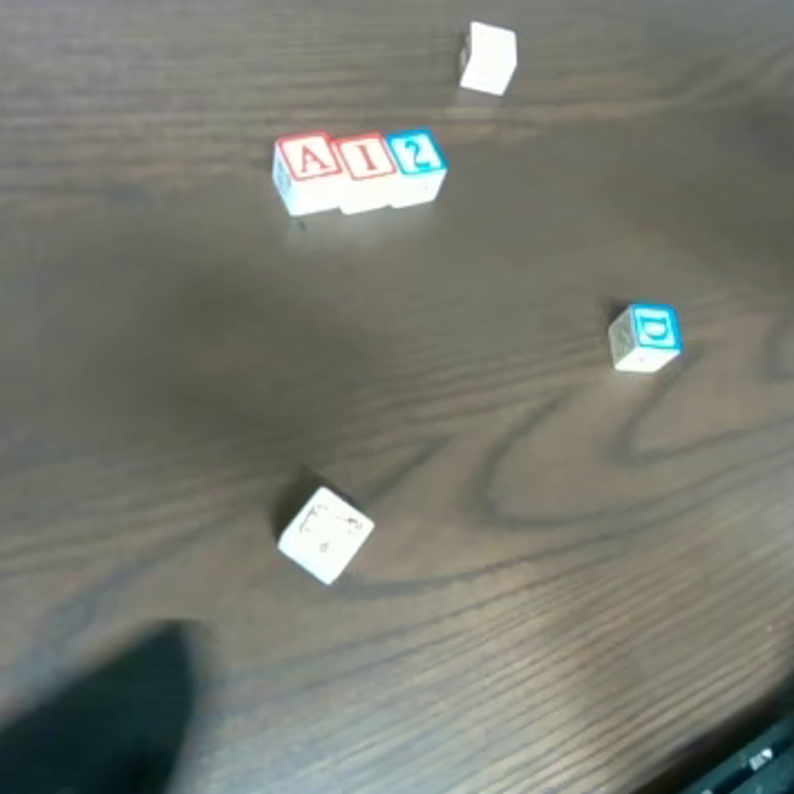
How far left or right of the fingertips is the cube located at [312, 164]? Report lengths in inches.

left: 3.8 inches

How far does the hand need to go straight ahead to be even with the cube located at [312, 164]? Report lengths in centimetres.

around 34.0 centimetres

